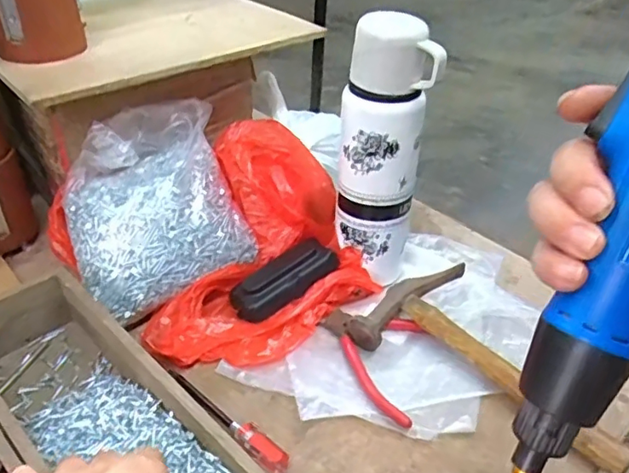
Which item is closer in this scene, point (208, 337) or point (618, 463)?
point (618, 463)

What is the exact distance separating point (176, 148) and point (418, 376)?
1.044 feet

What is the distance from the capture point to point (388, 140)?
0.480 m

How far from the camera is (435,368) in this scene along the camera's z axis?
19.60 inches

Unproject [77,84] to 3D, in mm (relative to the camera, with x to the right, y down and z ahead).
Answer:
(-195, -126, 463)

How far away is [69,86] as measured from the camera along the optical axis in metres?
0.460

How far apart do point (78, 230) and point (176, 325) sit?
0.406 ft

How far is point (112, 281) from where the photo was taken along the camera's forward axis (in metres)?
0.499

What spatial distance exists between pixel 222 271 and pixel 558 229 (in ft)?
1.207

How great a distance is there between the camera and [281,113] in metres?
0.676

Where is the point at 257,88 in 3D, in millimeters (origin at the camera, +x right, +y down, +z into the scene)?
(-70, -183, 694)

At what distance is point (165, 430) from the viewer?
1.269 ft

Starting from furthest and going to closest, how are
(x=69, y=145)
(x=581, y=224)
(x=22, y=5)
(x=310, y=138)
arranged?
(x=310, y=138), (x=69, y=145), (x=22, y=5), (x=581, y=224)

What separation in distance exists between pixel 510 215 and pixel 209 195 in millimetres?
1861

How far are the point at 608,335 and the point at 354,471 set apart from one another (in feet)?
0.865

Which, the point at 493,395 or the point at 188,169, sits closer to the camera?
the point at 493,395

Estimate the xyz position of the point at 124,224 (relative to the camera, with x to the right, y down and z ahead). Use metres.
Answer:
(-0.169, -0.010, 0.501)

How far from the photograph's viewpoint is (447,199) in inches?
88.64

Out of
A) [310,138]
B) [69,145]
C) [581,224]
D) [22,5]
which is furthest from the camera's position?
[310,138]

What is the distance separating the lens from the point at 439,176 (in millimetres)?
2345

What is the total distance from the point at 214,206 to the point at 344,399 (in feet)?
0.713

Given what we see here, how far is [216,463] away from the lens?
1.186 ft

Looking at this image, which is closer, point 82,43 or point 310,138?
point 82,43
